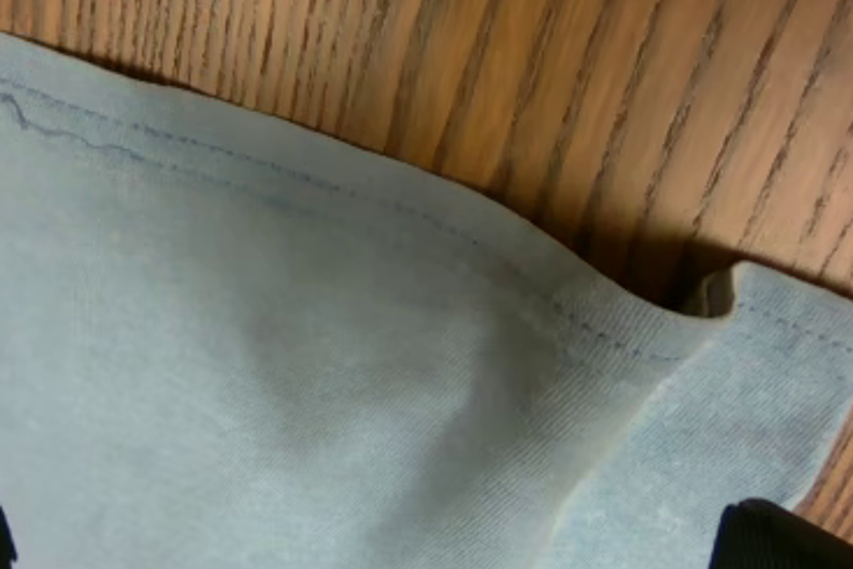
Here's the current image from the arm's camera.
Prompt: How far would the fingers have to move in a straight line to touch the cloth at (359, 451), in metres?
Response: 0.079

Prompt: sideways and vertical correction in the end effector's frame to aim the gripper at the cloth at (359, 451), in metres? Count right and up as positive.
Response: -0.001, -0.040

